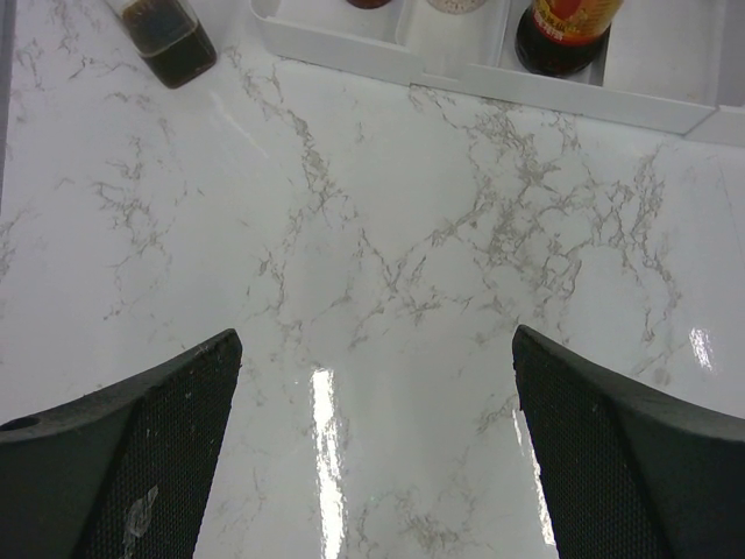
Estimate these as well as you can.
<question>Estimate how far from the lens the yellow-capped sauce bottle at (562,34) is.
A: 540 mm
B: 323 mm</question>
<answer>B</answer>
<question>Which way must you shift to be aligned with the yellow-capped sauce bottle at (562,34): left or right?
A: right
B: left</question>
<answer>A</answer>
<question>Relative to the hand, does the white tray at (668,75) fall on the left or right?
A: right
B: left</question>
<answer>A</answer>
